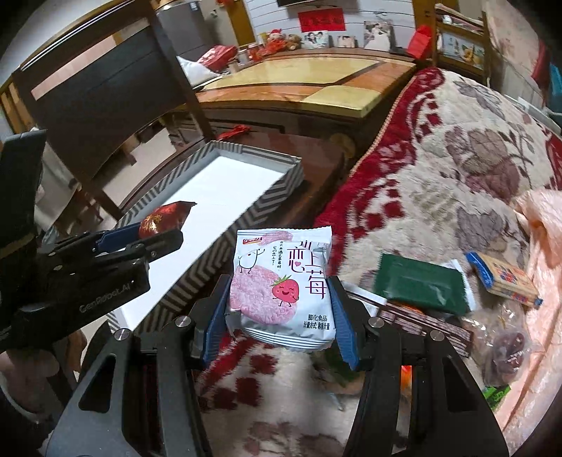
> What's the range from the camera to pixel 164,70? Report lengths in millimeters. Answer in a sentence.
The camera's distance to pixel 164,70 comes out to 355 millimeters.
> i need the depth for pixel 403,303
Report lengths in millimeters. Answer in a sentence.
Seen from the camera, pixel 403,303 lies at a depth of 153 millimeters.
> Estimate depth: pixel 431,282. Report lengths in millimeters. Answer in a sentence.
The distance from the camera to pixel 431,282 is 154 millimeters.
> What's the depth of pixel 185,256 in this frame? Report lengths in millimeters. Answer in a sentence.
From where the picture was taken, pixel 185,256 is about 271 millimeters away.
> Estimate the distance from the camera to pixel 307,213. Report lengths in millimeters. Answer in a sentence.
Pixel 307,213 has a depth from the camera of 278 millimeters.
